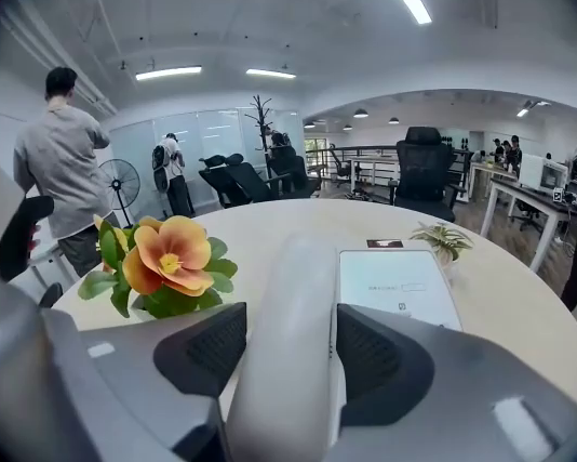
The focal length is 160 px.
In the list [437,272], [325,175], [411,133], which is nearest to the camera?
[437,272]

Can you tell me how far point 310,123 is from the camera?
5054 millimetres

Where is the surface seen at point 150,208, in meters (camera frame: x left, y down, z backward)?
(3.441, -0.536, -3.376)

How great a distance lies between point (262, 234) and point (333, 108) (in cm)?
496.1

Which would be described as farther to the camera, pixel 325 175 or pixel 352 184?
pixel 325 175

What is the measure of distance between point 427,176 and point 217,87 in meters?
4.804

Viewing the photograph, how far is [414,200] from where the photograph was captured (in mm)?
1294

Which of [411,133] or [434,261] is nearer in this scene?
[434,261]

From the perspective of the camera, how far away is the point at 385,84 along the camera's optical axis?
2.442 m

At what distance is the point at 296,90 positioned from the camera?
13.714ft

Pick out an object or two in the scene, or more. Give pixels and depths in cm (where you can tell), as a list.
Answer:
- tiny green plant (441, 238): 16.3 cm
- white telephone handset (286, 277)

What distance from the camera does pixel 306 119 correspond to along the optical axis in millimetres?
4744

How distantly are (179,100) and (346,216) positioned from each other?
4.724 meters

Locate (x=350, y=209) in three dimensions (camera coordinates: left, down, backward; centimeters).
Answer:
(-18.9, -6.5, -47.4)

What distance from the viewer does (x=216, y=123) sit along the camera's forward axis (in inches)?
137.70

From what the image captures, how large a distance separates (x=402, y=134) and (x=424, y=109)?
4.364ft

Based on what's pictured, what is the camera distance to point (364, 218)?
1.362ft

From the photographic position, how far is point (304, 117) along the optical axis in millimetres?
4610
